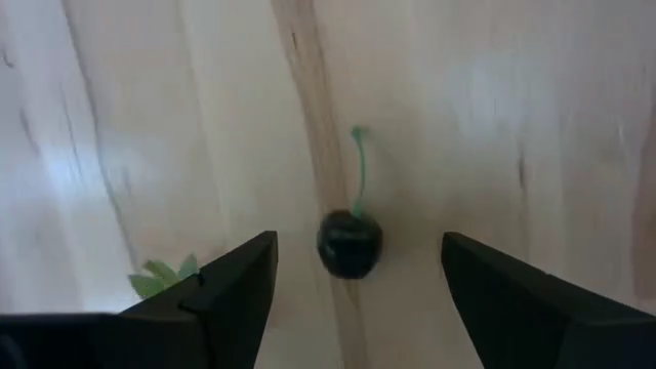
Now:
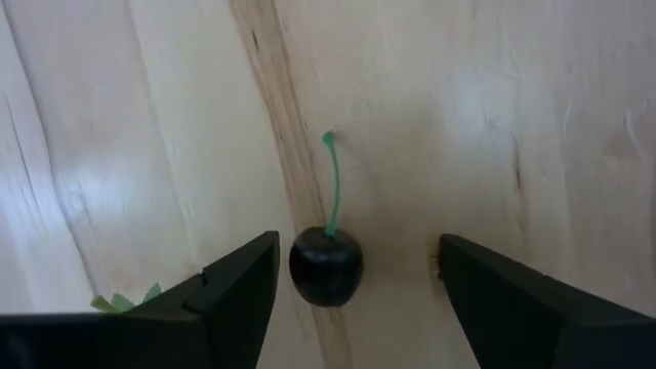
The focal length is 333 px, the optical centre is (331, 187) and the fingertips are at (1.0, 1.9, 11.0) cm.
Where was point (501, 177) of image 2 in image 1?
[507, 175]
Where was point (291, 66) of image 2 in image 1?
[326, 62]
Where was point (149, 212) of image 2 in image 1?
[186, 190]
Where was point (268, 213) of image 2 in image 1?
[294, 198]
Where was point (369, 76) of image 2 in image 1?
[395, 76]
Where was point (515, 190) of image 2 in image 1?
[518, 187]
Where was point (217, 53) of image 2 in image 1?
[259, 54]
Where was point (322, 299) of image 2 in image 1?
[342, 272]
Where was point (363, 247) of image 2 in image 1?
[383, 228]
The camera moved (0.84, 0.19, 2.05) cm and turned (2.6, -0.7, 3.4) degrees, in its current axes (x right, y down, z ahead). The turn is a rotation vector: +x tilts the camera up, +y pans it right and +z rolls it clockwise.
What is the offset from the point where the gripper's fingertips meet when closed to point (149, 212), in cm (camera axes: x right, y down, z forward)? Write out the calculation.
In image 1: (186, 190)
Lens distortion: small
Corrected for the turn = (186, 190) rotated by (-2.6, 0.7, -3.4) degrees = (191, 214)
Parallax in x = 191 - 149 = 42 px
Pixels from centre = 191 - 331 = -140 px
Depth = (focal length · move right - pixels from centre · move ahead) / parallax = (333 · 0.84 - (-140) · 2.05) / 42 = (279.72 - (-287)) / 42 = 566.72 / 42 = 13.5 cm
Right of the camera = (x - centre x) · depth / focal length = (149 - 331) · 13.5 / 333 = -7.4 cm
Down from the camera = (y - centre y) · depth / focal length = (212 - 187) · 13.5 / 333 = 1.0 cm
From the fingertips = (right, down, depth) - fingertips = (-7.4, 1.0, 13.5) - (1.0, 1.9, 11.0) = (-8.4, -0.9, 2.5) cm
Between the fingers? no
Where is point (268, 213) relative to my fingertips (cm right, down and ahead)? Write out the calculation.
In image 1: (294, 198)
Lens distortion: small
Corrected for the turn = (294, 198) rotated by (-2.6, 0.7, -3.4) degrees = (299, 215)
Parallax in x = 299 - 268 = 31 px
Pixels from centre = 299 - 331 = -32 px
Depth = (focal length · move right - pixels from centre · move ahead) / parallax = (333 · 0.84 - (-32) · 2.05) / 31 = (279.72 - (-65.6)) / 31 = 345.32 / 31 = 11.1 cm
Right of the camera = (x - centre x) · depth / focal length = (268 - 331) · 11.1 / 333 = -2.1 cm
Down from the camera = (y - centre y) · depth / focal length = (213 - 187) · 11.1 / 333 = 0.9 cm
From the fingertips = (right, down, depth) - fingertips = (-2.1, 0.9, 11.1) - (1.0, 1.9, 11.0) = (-3.1, -1.0, 0.1) cm
Between the fingers? maybe
